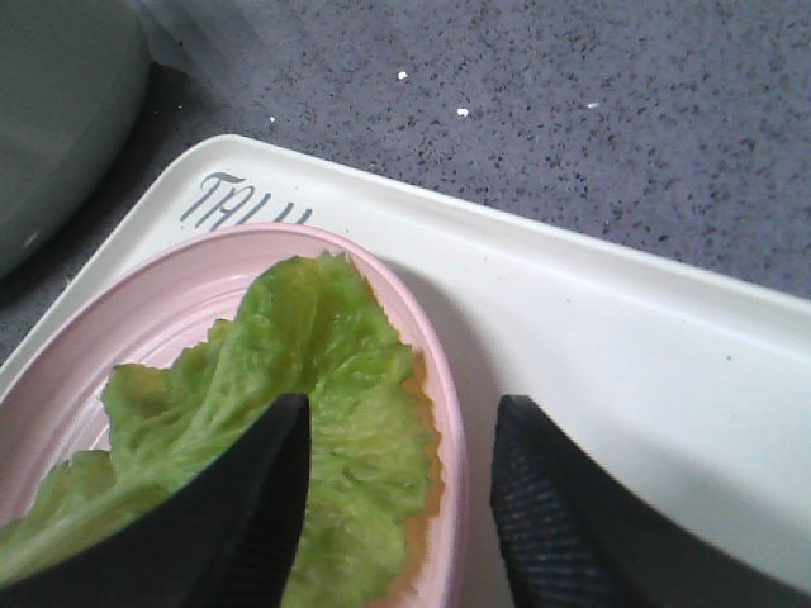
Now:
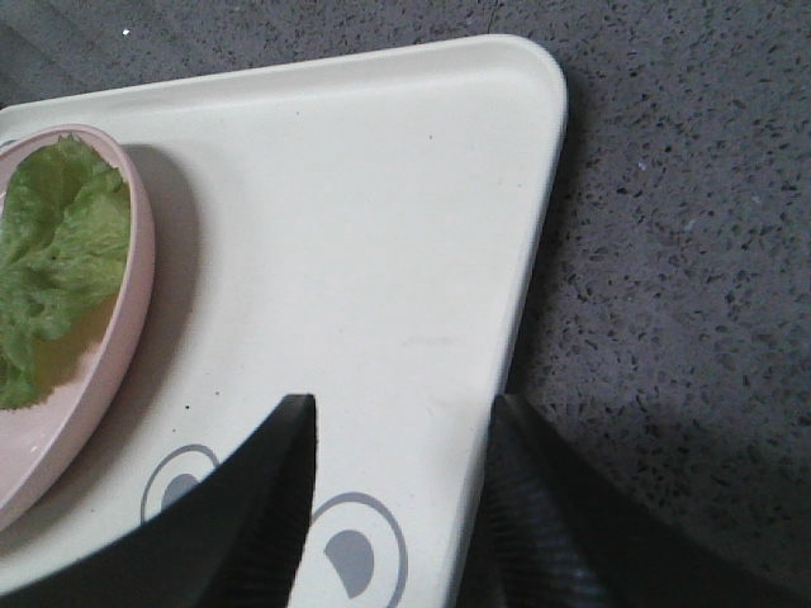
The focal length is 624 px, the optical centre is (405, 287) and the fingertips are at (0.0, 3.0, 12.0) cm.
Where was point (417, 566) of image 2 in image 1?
out of view
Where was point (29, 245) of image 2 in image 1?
[252, 405]
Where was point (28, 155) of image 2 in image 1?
[275, 262]
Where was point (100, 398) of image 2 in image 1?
out of view
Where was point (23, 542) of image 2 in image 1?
out of view
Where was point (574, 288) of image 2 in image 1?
out of view
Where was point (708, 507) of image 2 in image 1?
out of view
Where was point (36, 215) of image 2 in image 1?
[269, 362]
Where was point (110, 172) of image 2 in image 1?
[399, 350]
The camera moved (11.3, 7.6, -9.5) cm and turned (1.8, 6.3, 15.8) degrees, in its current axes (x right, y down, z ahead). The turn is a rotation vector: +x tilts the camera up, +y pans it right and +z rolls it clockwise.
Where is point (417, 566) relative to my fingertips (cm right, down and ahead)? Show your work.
Match in image 1: out of view, so can't triangulate
Depth by eye ≈ 14.2 cm
Right of the camera = (x - centre x) * depth / focal length = (417 - 405) * 14.2 / 624 = 0.3 cm
Down from the camera = (y - centre y) * depth / focal length = (566 - 287) * 14.2 / 624 = 6.3 cm
Offset = (right, down, depth) - fingertips = (0.3, 6.3, 14.2) - (0.0, 3.0, 12.0) = (0.3, 3.3, 2.2) cm
Between the fingers? no
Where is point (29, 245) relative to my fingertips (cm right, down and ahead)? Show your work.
Match in image 1: (252, 405)
Lens distortion: small
With the camera's turn undone = (252, 405) rotated by (-1.8, -6.3, -15.8) degrees = (219, 478)
Disparity in y = 478 - 245 = 233 px
Pixels from centre = 478 - 287 = 191 px
Depth = (focal length * move down - pixels from centre * move ahead) / disparity = (624 * 7.6 - 191 * (-9.5)) / 233 = (4742.4 - (-1814.5)) / 233 = 6556.9 / 233 = 28.1 cm
Right of the camera = (x - centre x) * depth / focal length = (29 - 405) * 28.1 / 624 = -16.9 cm
Down from the camera = (y - centre y) * depth / focal length = (245 - 287) * 28.1 / 624 = -1.9 cm
Offset = (right, down, depth) - fingertips = (-16.9, -1.9, 28.1) - (0.0, 3.0, 12.0) = (-16.9, -4.9, 16.1) cm
Between the fingers? no
